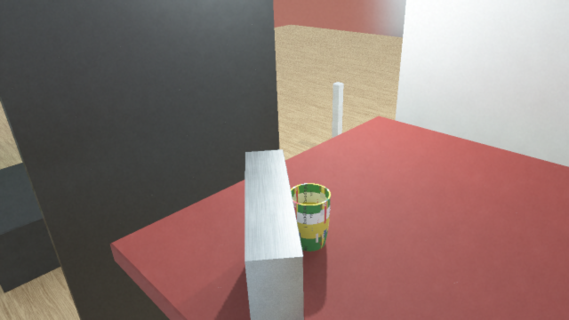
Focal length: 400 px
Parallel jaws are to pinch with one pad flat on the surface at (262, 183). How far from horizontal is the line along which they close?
90 deg
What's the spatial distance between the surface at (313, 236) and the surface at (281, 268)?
19.2cm
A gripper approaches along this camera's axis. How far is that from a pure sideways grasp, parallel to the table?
27 deg
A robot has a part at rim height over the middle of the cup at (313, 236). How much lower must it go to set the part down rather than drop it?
6.3cm
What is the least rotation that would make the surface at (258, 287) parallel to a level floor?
90 deg
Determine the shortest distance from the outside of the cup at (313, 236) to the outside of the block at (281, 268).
0.7cm
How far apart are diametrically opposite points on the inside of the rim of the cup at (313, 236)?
4.6cm
